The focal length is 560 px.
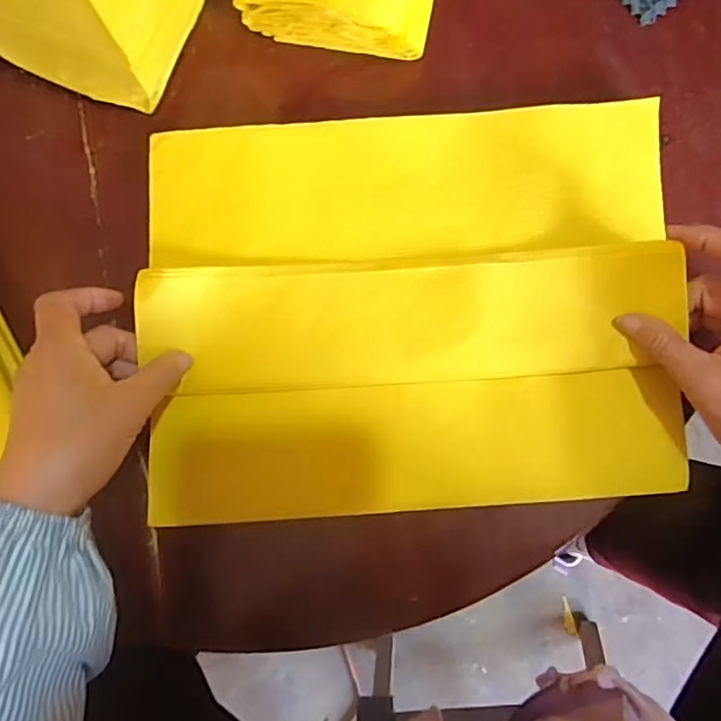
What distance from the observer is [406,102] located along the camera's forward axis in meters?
0.421

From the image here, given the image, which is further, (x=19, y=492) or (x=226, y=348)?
(x=226, y=348)

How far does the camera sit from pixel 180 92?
1.390 feet

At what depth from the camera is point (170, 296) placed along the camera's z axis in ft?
1.209

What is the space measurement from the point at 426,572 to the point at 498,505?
6.5cm

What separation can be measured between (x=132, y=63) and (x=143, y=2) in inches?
1.43

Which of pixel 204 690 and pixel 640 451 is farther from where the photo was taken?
pixel 204 690

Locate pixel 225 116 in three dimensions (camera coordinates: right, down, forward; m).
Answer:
(-0.102, -0.186, 0.426)

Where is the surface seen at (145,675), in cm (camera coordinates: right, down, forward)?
(-16.9, 24.9, 47.8)

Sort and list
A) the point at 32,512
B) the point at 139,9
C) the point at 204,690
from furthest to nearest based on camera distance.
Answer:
the point at 204,690, the point at 139,9, the point at 32,512

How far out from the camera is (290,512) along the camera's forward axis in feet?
1.277

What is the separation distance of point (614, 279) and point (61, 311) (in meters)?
0.341

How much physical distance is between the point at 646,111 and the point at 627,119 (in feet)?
0.044

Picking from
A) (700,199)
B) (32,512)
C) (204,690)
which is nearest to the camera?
(32,512)

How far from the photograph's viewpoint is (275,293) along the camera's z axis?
38.0 cm

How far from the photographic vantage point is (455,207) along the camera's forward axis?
38.1cm

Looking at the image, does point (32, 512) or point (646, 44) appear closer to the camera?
point (32, 512)

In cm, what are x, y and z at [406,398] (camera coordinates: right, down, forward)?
(3.2, 2.5, 38.2)

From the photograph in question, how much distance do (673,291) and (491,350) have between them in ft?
0.390

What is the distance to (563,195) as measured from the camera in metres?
0.382

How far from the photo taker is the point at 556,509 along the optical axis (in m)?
0.376

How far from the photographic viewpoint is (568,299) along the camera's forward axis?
1.198 feet

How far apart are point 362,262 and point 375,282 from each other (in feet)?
0.060
